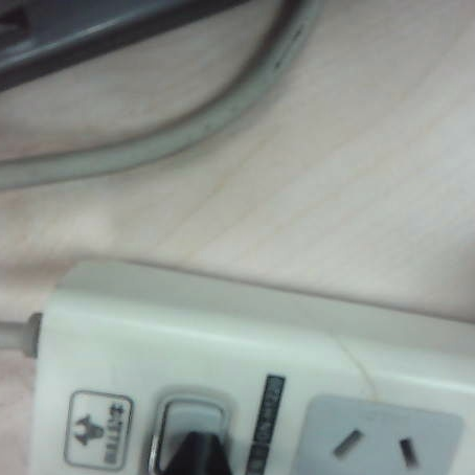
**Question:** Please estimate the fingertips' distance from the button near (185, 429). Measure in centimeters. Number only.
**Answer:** 0.5

